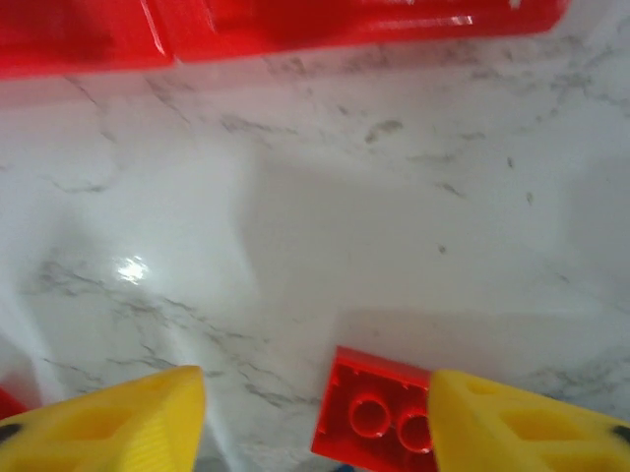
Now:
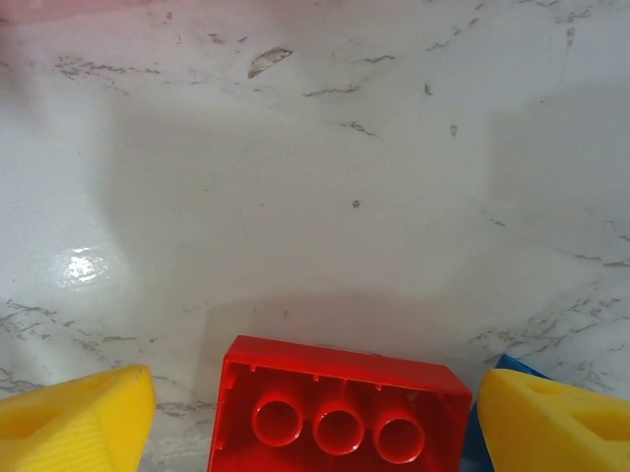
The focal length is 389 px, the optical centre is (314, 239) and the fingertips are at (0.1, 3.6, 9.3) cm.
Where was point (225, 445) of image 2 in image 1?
[325, 431]
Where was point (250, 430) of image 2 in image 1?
[347, 421]
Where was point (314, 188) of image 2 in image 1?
[409, 233]
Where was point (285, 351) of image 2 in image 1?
[377, 362]
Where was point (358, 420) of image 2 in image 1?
[429, 423]
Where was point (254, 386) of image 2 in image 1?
[353, 386]
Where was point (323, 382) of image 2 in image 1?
[410, 390]
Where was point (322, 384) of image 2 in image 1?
[408, 392]
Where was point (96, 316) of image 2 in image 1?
[225, 315]
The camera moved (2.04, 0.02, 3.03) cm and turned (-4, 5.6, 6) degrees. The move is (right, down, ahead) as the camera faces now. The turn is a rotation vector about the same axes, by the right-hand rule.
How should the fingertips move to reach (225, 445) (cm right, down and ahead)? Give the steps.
Match in image 1: (325, 431)
Lens distortion: small
Corrected for the turn = (325, 431) rotated by (4, -5.6, -6) degrees = (305, 398)
Parallax in x = 305 - 225 = 80 px
Pixels from centre = 305 - 314 = -9 px
Depth = (focal length * move right - pixels from centre * move ahead) / parallax = (389 * 2.04 - (-9) * 3.03) / 80 = (793.56 - (-27.27)) / 80 = 820.83 / 80 = 10.3 cm
Right of the camera = (x - centre x) * depth / focal length = (225 - 314) * 10.3 / 389 = -2.4 cm
Down from the camera = (y - centre y) * depth / focal length = (445 - 239) * 10.3 / 389 = 5.5 cm
Offset = (right, down, depth) - fingertips = (-2.4, 5.5, 10.3) - (0.1, 3.6, 9.3) = (-2.5, 1.9, 1.0) cm
Between the fingers? no
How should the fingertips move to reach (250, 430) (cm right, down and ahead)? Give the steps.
Match in image 1: (347, 421)
Lens distortion: small
Corrected for the turn = (347, 421) rotated by (4, -5.6, -6) degrees = (325, 386)
Parallax in x = 325 - 250 = 75 px
Pixels from centre = 325 - 314 = 11 px
Depth = (focal length * move right - pixels from centre * move ahead) / parallax = (389 * 2.04 - 11 * 3.03) / 75 = (793.56 - 33.33) / 75 = 760.23 / 75 = 10.1 cm
Right of the camera = (x - centre x) * depth / focal length = (250 - 314) * 10.1 / 389 = -1.7 cm
Down from the camera = (y - centre y) * depth / focal length = (430 - 239) * 10.1 / 389 = 5.0 cm
Offset = (right, down, depth) - fingertips = (-1.7, 5.0, 10.1) - (0.1, 3.6, 9.3) = (-1.8, 1.4, 0.8) cm
Between the fingers? maybe
